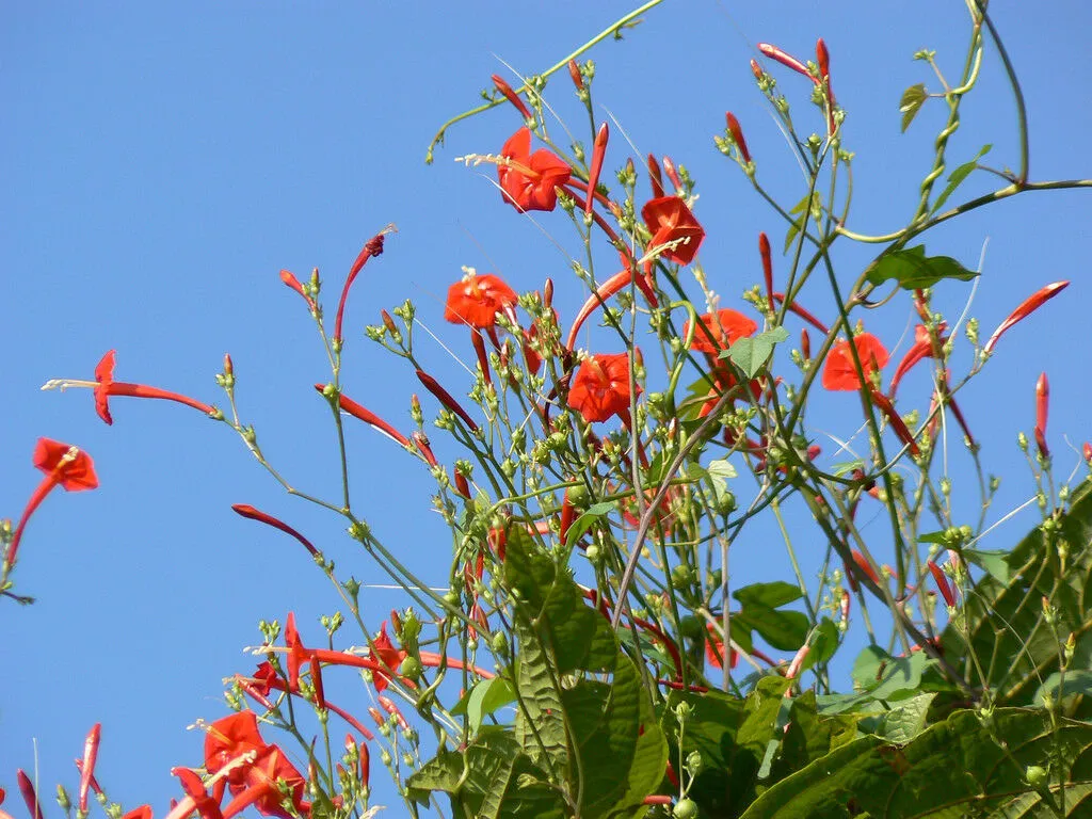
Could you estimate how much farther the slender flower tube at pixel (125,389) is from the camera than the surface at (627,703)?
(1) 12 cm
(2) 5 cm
(1)
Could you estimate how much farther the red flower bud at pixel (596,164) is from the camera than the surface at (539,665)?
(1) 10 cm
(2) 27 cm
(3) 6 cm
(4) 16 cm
(1)
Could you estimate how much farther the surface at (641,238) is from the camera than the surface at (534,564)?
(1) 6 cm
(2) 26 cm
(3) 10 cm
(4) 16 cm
(3)
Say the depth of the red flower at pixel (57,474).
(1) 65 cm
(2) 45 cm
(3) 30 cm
(2)
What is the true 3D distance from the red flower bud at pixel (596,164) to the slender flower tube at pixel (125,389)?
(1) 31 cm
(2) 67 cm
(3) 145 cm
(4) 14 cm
(4)
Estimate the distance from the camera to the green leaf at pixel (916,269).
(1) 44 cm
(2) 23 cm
(1)
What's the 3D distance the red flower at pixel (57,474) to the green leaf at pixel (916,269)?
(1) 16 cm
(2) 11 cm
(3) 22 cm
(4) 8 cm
(3)
